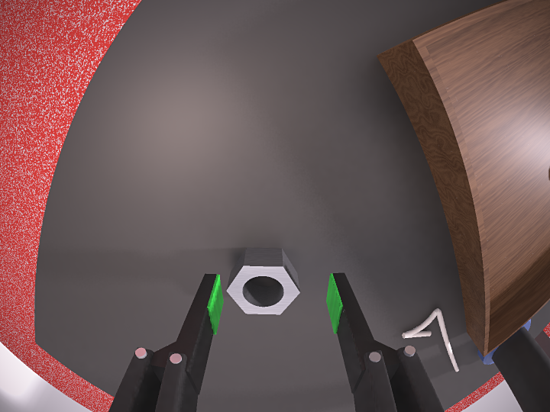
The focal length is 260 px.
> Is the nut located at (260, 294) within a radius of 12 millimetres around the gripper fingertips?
No.
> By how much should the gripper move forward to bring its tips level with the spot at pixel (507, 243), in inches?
1.0
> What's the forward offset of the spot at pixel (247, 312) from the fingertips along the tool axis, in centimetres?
0.7
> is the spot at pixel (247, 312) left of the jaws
Yes.
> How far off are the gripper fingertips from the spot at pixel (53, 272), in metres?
0.210
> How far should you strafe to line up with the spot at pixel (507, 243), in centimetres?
20.9 right
